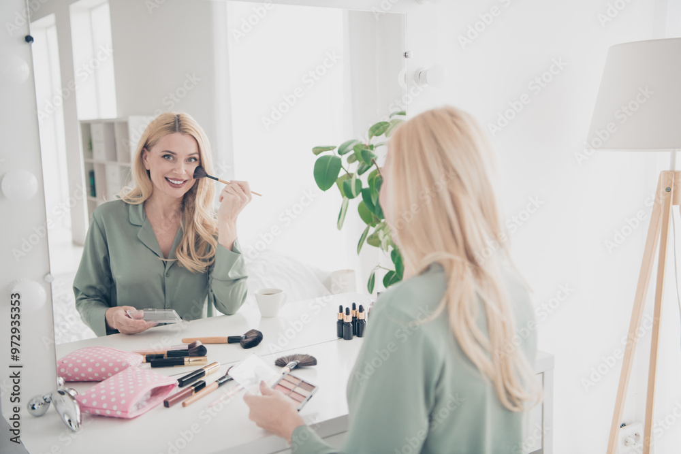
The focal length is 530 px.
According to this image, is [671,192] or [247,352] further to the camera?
[671,192]

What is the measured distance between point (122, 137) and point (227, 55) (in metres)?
0.31

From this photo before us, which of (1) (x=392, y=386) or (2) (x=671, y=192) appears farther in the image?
(2) (x=671, y=192)

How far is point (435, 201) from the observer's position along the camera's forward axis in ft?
2.52

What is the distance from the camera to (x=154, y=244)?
1.21 meters

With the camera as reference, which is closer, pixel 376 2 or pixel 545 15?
pixel 376 2

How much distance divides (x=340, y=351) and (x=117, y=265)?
1.82 ft

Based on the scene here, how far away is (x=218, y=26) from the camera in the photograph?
122 centimetres

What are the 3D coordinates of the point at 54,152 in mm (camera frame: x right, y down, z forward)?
(-566, -148, 1048)

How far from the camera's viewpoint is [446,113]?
0.80 meters

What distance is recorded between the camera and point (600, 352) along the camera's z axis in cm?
215

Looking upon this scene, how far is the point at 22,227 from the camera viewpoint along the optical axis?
3.30ft

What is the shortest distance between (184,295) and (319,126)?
0.54m

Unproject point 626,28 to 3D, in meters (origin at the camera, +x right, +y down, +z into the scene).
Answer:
(1.08, -0.75, 2.00)

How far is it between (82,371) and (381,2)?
3.90 feet

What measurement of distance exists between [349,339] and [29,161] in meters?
0.82

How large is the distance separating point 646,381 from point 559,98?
1.23 m

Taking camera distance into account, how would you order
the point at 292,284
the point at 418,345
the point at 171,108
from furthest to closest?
the point at 292,284, the point at 171,108, the point at 418,345

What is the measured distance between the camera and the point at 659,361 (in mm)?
2121

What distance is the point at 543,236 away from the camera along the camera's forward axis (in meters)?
1.95

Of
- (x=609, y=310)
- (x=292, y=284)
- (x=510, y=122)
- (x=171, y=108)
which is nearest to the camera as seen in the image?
(x=171, y=108)

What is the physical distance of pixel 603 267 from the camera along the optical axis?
6.88ft

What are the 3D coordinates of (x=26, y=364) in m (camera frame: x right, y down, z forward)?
(-0.61, 0.26, 1.02)
